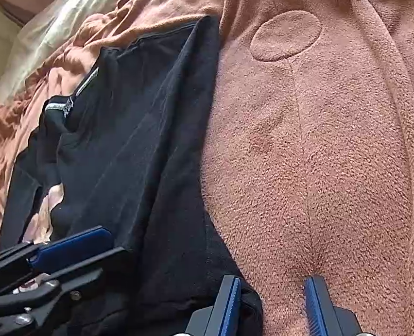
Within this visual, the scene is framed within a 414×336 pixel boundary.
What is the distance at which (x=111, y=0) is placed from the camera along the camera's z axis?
0.61 m

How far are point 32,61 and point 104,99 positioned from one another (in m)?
0.69

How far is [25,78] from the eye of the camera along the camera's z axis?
76.8 cm

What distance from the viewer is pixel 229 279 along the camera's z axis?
111 mm

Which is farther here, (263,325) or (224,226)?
(224,226)

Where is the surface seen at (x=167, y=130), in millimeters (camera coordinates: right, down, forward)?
(-27, -25, 208)

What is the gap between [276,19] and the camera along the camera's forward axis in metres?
0.21

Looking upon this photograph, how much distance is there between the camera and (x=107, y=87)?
0.32 meters

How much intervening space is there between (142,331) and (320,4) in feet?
0.80

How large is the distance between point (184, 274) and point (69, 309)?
0.06 meters

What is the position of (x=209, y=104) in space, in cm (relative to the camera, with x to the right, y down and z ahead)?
(0.1, -4.3, 21.0)

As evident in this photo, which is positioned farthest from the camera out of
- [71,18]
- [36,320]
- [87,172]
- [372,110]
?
[71,18]

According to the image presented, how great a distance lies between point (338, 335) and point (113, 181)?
0.19 meters

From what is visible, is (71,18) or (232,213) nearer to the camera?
(232,213)

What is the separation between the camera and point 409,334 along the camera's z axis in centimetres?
7.6

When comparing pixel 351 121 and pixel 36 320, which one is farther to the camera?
pixel 351 121

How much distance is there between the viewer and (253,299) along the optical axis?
119 mm

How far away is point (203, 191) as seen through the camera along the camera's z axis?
17.7 cm

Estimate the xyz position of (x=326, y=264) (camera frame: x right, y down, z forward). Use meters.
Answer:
(0.047, 0.038, 0.111)

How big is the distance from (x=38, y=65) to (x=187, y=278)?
861 mm

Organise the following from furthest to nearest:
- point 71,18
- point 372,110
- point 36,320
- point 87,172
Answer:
point 71,18, point 87,172, point 372,110, point 36,320

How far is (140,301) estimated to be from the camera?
0.494ft

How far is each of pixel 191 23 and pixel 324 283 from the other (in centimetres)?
25.3
